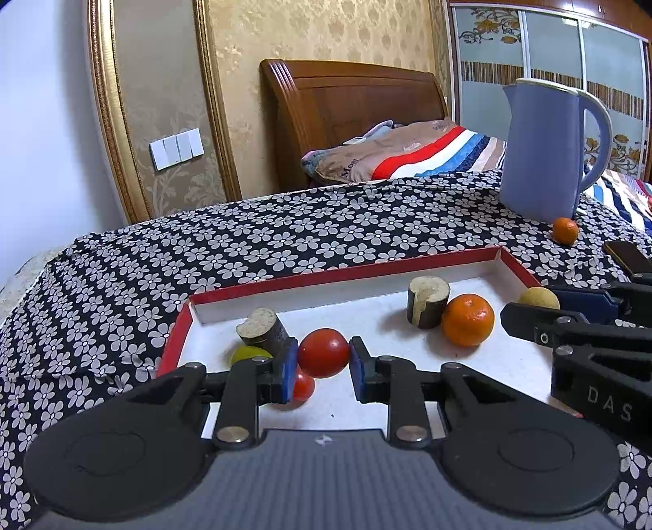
If the orange located at x=467, y=319 gets picked up only if it is not farther from the camera than the red tomato located at x=324, y=348, does the orange located at x=467, y=319 get picked up?
no
Compared with the orange located at x=467, y=319, which side edge of the frame is the red tomato located at x=324, y=348 closer to, left or right?
left
Does the right side of the frame lie nearer to the orange located at x=467, y=319 than the left side does?
yes
Does the red tomato located at x=324, y=348 miss out on being the less distant of it and the orange located at x=467, y=319 from the lens?
no
